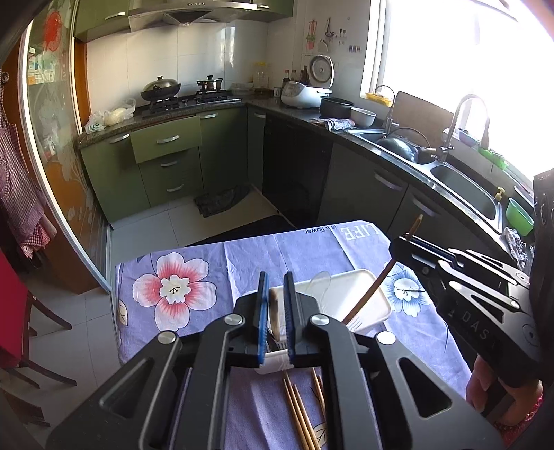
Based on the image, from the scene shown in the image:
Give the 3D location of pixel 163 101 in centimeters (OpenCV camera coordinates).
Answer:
(-86.8, -97.5, 127.3)

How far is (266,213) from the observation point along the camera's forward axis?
5.425 feet

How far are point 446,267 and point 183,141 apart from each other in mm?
1452

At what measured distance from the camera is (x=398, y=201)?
0.697 m

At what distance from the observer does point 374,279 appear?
20.4cm

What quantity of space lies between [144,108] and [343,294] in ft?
6.341

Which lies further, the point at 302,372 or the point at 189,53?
the point at 189,53

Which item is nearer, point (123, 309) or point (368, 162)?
point (123, 309)

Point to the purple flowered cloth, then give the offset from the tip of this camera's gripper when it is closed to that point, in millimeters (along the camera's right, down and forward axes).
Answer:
[180, 287], offset (-173, 75, 221)

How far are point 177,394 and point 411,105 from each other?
1.406 m

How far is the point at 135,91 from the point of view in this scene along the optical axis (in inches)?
48.46

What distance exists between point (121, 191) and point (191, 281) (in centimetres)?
135.9

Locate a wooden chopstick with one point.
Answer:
(274, 316)

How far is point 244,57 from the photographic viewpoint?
5.114 feet

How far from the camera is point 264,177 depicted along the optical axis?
157.6cm

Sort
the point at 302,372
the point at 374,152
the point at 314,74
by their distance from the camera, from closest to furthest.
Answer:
1. the point at 302,372
2. the point at 374,152
3. the point at 314,74

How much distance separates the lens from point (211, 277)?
0.373 meters

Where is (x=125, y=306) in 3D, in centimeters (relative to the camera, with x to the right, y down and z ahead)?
(-27.5, 14.6, 30.2)

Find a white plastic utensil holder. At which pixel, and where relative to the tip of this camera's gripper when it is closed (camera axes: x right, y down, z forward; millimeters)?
[350, 297], offset (76, 36, 66)

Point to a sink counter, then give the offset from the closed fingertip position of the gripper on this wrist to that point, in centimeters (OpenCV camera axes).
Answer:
[450,177], offset (86.0, -27.8, 63.0)

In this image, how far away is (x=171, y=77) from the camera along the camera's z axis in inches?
52.59
